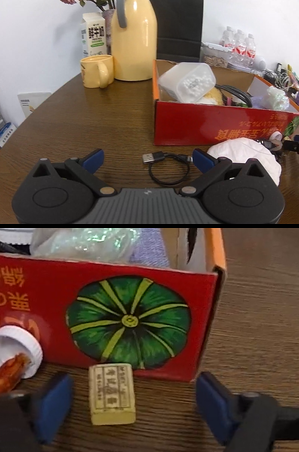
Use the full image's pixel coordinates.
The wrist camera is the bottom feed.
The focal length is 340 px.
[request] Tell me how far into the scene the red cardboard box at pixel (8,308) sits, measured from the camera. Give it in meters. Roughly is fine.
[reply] 0.16 m, roughly.
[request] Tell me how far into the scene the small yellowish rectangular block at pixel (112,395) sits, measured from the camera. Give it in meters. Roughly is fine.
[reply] 0.16 m, roughly.
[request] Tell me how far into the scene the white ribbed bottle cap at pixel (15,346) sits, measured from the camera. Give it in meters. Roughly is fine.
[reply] 0.17 m, roughly.
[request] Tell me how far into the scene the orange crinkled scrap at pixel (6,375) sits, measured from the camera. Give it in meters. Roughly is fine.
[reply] 0.16 m, roughly.
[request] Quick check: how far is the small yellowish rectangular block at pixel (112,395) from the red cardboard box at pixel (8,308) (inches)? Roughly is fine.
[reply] Somewhere around 3 in.
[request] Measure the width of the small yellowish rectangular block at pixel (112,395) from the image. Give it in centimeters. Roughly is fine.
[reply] The small yellowish rectangular block at pixel (112,395): about 2 cm.
